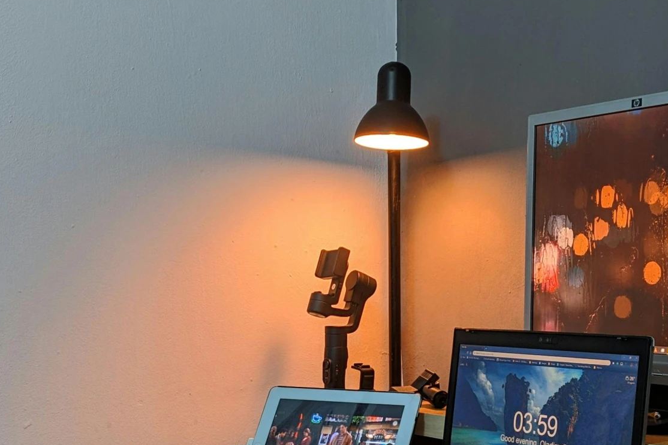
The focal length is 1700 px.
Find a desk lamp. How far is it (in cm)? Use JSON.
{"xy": [393, 138], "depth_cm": 222.2}
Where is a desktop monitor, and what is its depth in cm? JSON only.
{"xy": [660, 220], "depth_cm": 174.0}
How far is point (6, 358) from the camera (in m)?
2.03
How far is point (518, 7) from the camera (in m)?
2.20
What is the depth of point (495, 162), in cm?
223.3
